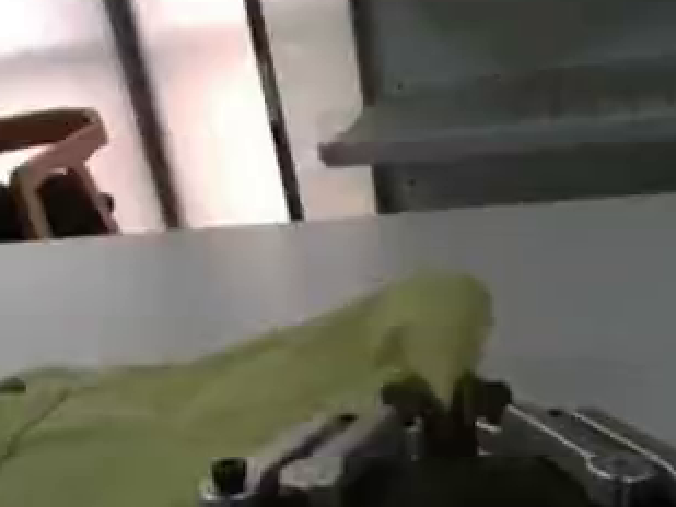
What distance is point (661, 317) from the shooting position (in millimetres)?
343

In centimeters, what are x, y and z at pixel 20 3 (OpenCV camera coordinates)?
(-80.4, -64.1, 194.9)

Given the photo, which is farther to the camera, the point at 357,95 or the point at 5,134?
the point at 5,134

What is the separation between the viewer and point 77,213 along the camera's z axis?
1719 mm

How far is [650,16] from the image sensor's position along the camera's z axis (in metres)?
1.239

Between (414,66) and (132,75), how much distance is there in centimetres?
81.7

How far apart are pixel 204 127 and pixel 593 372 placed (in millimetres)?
1676

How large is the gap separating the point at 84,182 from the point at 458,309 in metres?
1.604

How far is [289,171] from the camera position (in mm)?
1068

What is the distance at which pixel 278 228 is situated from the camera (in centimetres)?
58.9

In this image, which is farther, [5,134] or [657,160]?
[5,134]

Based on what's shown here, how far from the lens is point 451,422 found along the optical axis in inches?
7.24

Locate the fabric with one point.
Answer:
(156, 460)

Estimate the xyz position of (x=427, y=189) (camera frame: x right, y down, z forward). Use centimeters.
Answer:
(18.6, -13.2, 147.6)

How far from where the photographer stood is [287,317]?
0.430 metres

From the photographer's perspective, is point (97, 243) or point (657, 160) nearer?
point (97, 243)

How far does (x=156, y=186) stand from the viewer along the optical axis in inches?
78.41

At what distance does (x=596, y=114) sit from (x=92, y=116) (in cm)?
126.0
